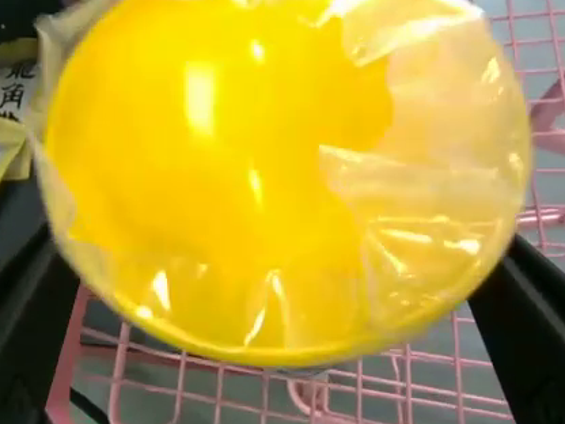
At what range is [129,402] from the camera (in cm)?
87.5

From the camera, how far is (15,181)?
18.18 inches

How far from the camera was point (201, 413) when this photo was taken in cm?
84.4

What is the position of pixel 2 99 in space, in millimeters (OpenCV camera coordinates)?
(-326, -131, 485)

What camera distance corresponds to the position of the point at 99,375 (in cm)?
90.0

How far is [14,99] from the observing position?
18.91 inches

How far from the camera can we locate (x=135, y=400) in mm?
878

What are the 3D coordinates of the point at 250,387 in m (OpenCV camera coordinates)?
(-0.063, 0.339, 0.850)

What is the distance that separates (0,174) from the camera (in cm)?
44.3

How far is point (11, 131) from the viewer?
462mm

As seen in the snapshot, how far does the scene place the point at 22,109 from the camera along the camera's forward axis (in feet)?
1.547
